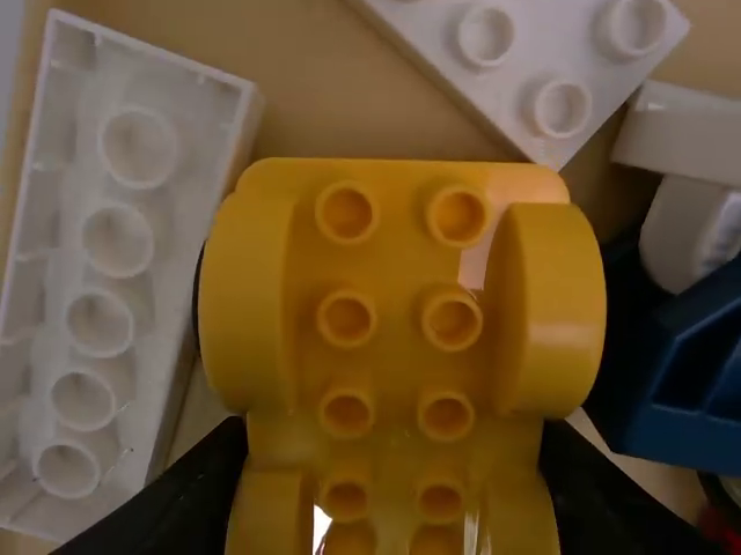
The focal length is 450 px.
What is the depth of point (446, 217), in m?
0.07
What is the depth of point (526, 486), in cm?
7.1
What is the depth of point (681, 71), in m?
0.08
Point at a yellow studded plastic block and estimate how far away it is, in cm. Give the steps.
Position in the image: (395, 324)
Edges: (202, 356), (601, 356)
Size in pixels = 601 - 202 = 399 px
True size ~ 5.8 cm
Depth = focal length * true size / size in pixels = 450 * 5.8 / 399 = 6.5 cm
